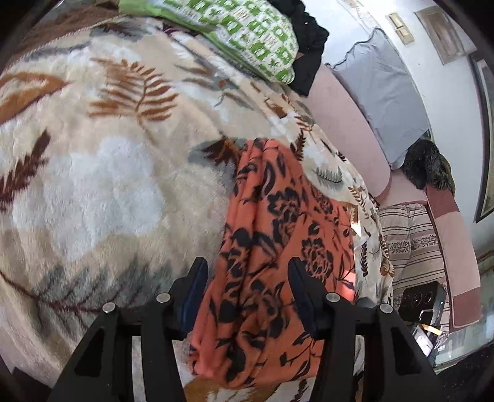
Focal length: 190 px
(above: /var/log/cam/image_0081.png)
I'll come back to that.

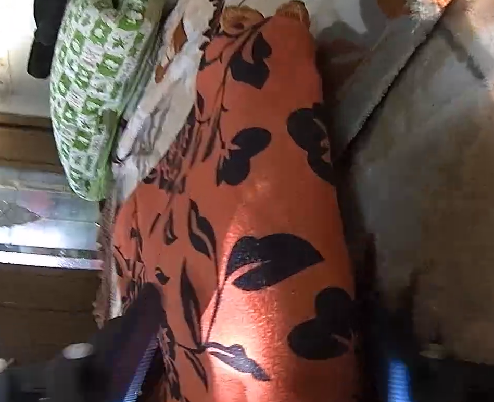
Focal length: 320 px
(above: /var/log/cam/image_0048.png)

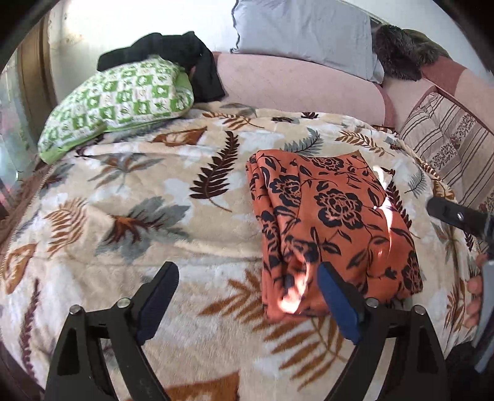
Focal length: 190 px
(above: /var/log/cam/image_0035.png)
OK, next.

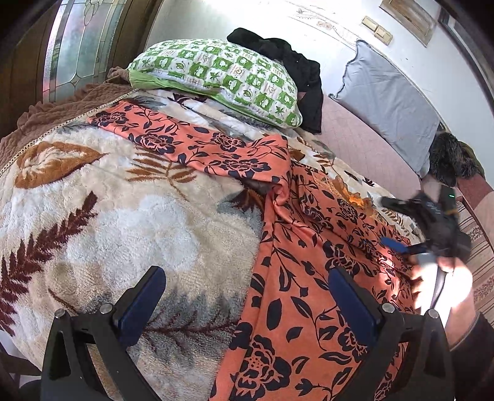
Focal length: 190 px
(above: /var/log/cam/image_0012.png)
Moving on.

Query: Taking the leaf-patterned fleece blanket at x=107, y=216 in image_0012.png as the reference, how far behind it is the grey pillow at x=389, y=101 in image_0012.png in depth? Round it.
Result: 17 inches
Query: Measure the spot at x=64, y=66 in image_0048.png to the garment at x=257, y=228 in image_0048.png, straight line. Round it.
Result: 23 inches
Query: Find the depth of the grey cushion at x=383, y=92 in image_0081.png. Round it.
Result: 21 inches
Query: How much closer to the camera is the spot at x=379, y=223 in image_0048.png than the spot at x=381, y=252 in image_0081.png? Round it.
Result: 23 inches
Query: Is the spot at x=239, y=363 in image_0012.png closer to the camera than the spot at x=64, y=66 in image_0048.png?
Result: yes
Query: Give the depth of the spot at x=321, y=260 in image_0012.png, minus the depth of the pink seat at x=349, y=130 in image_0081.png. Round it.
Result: -14 inches
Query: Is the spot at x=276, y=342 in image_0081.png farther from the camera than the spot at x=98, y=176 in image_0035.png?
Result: no
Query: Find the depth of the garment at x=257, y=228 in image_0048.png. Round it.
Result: 4 inches
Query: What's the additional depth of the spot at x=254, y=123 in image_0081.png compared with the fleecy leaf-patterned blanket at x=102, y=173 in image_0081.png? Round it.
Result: 8 inches
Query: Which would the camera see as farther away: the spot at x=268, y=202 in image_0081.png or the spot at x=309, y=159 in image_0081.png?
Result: the spot at x=309, y=159 in image_0081.png
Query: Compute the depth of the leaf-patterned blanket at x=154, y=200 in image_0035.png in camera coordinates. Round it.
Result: 11 inches
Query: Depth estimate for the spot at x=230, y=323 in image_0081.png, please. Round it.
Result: 4 inches
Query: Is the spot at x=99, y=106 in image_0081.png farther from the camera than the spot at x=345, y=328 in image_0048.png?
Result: yes
